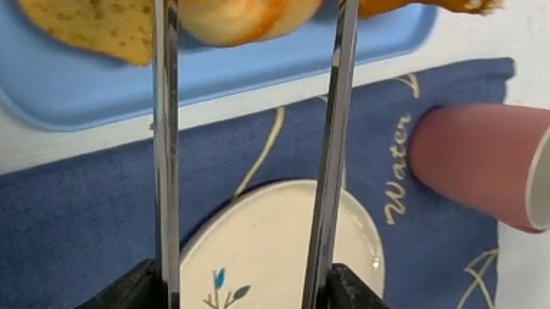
Query: Am I, at my fingertips, closer than 200 millimetres to the tray at (59, 86)?
(1) Yes
(2) No
Result: 1
